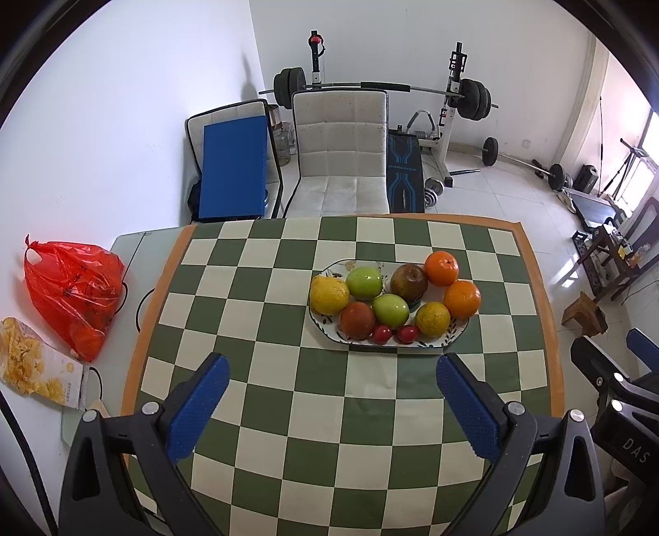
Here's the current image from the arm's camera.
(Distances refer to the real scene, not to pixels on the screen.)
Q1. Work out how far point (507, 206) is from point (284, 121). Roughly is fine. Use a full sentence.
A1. The distance from point (507, 206) to point (284, 121) is 1.98 m.

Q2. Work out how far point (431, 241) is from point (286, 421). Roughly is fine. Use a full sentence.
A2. The distance from point (431, 241) to point (286, 421) is 0.44 m.

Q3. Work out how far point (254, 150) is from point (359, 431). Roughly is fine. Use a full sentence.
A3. The distance from point (254, 150) to point (359, 431) is 1.00 m.

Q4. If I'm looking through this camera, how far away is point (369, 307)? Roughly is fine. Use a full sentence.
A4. The z-distance from the camera to point (369, 307) is 0.38 m.

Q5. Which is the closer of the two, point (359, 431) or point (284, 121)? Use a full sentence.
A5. Between point (284, 121) and point (359, 431), the nearer to the camera turns out to be point (359, 431).

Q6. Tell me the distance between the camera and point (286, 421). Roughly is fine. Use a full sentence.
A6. Point (286, 421) lies at roughly 0.34 m from the camera.

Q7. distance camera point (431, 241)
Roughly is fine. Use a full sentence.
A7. Seen from the camera, point (431, 241) lies at a depth of 0.50 m.

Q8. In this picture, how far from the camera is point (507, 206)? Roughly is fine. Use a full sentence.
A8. From the lens, point (507, 206) is about 1.58 m away.

